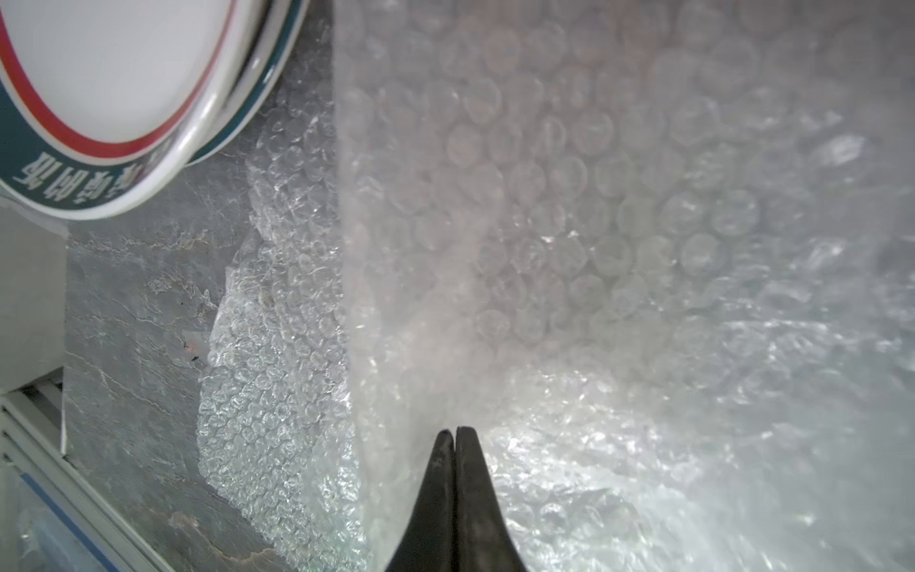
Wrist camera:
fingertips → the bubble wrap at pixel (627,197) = 9 cm
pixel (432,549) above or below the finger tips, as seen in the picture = below
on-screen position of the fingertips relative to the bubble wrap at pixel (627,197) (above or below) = below
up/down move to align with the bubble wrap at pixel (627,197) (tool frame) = up 6 cm
